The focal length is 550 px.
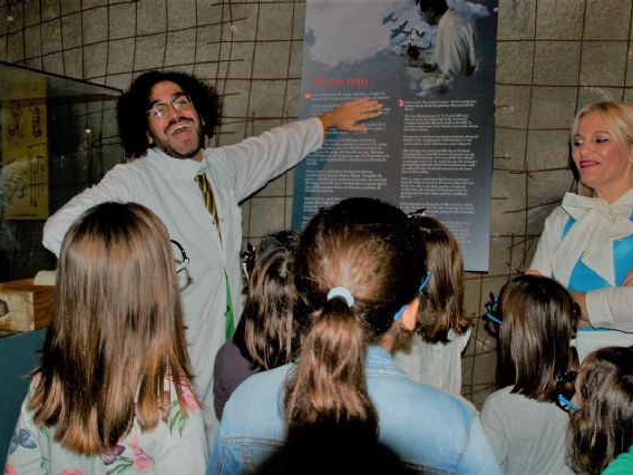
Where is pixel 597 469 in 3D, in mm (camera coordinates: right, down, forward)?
(690, 569, 1328)

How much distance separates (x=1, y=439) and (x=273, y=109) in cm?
185

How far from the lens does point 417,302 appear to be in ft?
3.68

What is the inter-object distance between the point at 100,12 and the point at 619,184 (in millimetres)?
2698

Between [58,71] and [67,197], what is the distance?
0.75 meters

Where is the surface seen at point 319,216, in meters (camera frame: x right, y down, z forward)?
(0.01, -0.04, 1.07)

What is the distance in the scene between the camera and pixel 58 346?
4.42 ft

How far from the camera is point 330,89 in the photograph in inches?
102

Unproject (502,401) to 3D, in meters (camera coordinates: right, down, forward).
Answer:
(0.54, 0.48, 1.57)

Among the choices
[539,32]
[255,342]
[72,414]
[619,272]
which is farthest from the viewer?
[539,32]

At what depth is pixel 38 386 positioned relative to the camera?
1.36 metres

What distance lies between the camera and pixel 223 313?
2.30 m

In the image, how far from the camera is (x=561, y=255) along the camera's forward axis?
2108 millimetres

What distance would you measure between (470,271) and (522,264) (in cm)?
23

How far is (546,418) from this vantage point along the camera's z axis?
1.53m

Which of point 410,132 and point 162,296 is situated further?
point 410,132

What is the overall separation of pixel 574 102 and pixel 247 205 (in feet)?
5.24

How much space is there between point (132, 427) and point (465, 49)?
6.60 feet

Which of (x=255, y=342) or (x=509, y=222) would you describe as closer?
(x=255, y=342)

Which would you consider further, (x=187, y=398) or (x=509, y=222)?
(x=509, y=222)

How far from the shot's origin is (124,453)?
1.29 meters

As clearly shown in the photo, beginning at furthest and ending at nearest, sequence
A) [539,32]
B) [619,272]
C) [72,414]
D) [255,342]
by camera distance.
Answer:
[539,32], [619,272], [255,342], [72,414]

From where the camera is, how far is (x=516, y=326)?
168 centimetres
